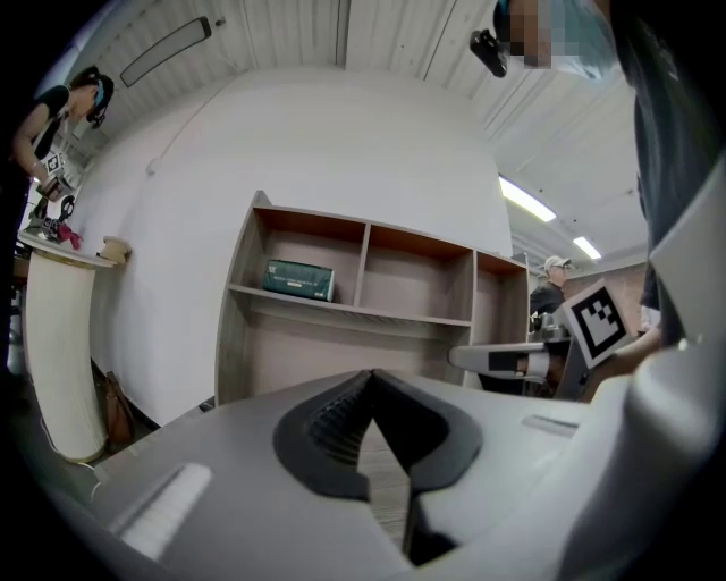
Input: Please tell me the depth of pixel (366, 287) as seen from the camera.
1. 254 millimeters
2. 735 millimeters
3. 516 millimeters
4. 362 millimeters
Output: 3.
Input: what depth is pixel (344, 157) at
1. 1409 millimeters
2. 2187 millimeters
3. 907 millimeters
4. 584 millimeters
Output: 4.
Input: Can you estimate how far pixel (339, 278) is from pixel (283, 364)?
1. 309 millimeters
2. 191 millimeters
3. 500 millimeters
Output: 1.
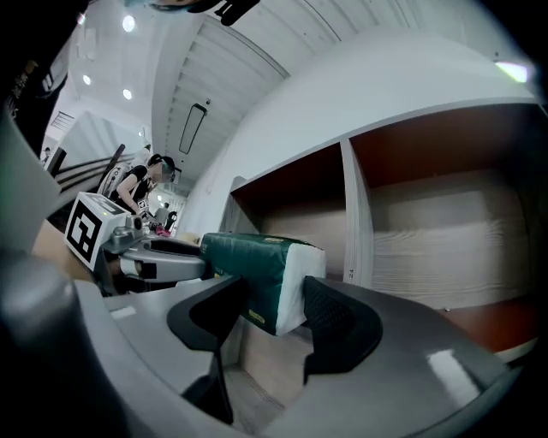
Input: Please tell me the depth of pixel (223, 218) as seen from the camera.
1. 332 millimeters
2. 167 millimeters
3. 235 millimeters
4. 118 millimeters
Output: 1.
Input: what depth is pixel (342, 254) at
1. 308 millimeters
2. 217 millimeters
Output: 2.
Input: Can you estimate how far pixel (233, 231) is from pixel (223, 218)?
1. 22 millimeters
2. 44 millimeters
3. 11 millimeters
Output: 2.
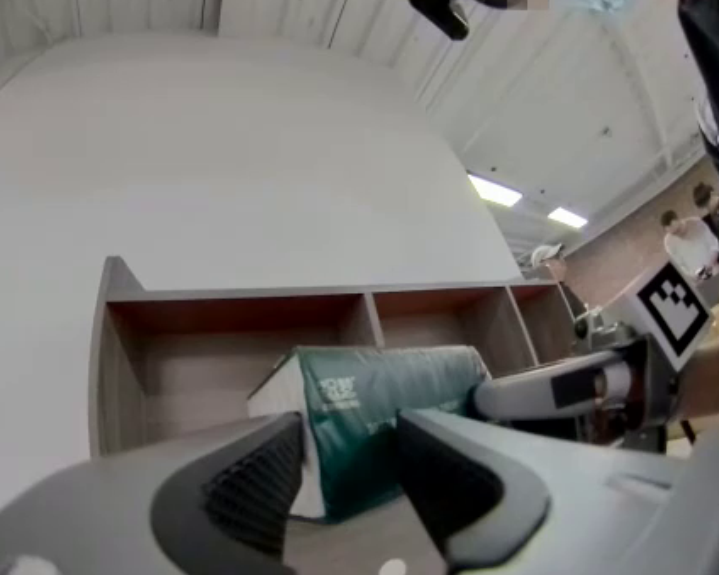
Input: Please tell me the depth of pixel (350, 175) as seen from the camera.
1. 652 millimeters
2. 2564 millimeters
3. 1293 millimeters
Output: 1.
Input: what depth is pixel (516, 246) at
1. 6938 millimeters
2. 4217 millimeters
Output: 2.
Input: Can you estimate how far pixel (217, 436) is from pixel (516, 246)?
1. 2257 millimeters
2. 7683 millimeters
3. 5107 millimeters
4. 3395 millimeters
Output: 3.
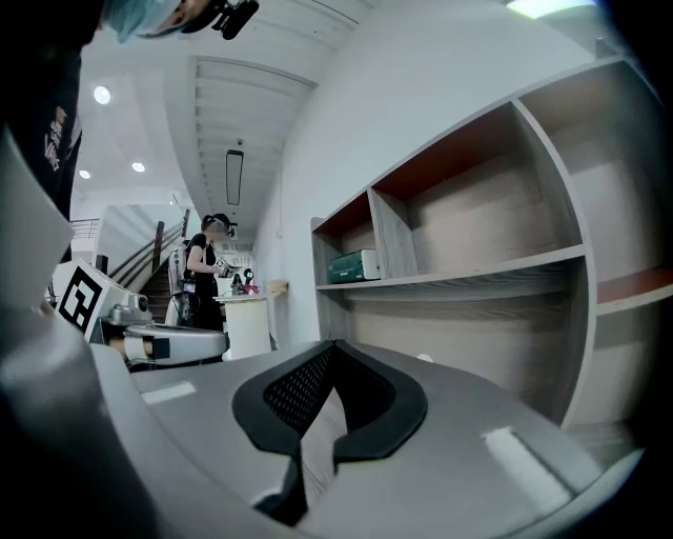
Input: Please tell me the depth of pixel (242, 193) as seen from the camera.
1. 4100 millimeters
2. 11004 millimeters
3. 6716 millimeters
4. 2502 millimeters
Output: 4.
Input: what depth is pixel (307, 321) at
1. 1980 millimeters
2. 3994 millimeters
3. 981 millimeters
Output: 3.
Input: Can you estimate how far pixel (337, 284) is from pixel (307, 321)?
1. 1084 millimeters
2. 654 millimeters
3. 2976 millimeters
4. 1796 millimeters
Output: 2.
